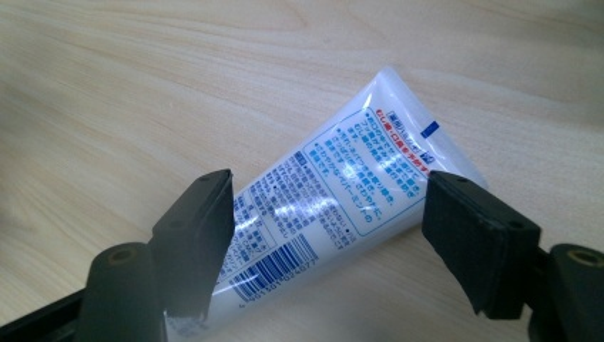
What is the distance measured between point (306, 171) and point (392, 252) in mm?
49

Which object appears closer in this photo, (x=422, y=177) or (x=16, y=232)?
(x=422, y=177)

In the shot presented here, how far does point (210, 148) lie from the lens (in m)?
0.16

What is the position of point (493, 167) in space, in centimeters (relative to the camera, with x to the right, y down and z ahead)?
(7.4, -0.1, 11.8)

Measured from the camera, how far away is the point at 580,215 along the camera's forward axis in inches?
4.25

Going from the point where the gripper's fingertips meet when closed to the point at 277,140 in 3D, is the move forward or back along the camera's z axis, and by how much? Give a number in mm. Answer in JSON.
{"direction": "forward", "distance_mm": 37}

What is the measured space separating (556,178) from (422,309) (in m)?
0.07

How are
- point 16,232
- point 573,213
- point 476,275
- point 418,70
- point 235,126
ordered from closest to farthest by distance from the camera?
point 476,275
point 573,213
point 418,70
point 235,126
point 16,232

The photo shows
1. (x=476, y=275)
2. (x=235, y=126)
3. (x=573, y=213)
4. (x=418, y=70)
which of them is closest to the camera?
(x=476, y=275)

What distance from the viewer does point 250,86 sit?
0.518ft

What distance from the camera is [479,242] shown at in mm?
70

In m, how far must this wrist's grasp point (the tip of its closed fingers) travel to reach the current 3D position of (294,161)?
0.02

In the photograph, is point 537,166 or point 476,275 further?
point 537,166

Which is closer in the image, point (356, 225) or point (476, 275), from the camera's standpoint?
point (476, 275)

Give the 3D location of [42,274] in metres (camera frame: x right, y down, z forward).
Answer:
(-0.163, 0.065, 0.193)

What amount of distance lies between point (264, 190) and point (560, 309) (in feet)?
0.30

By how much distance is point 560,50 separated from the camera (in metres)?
0.12

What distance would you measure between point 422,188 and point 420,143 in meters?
0.02

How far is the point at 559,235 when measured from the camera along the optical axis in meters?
0.11

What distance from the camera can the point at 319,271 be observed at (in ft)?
0.39

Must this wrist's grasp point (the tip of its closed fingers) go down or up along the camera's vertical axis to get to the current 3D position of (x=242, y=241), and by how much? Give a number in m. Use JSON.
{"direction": "down", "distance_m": 0.020}

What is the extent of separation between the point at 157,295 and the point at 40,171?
0.693 ft

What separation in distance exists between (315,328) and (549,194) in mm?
105

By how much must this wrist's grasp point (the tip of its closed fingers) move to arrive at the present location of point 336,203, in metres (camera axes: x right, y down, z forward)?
(0.004, 0.005, 0.002)

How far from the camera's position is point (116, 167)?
18.2cm

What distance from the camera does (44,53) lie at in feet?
0.71

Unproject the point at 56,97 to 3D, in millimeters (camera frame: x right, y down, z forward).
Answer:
(-166, -50, 208)
